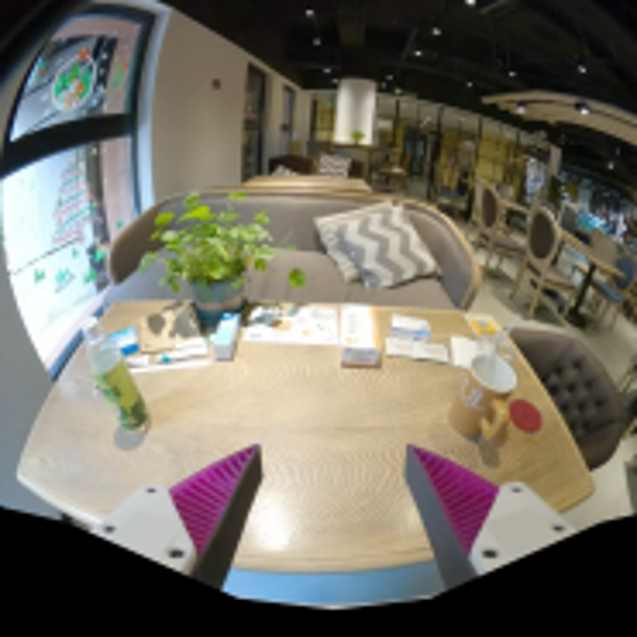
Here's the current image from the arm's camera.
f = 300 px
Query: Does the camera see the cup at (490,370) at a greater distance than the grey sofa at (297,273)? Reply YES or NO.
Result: NO
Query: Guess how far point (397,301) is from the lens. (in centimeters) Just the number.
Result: 127.4
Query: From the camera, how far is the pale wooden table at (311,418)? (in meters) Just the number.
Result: 0.494
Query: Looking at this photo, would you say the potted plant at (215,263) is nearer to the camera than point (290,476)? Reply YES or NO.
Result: NO
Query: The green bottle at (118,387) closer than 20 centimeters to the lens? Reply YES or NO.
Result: NO
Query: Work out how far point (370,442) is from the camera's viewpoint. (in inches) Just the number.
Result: 17.9
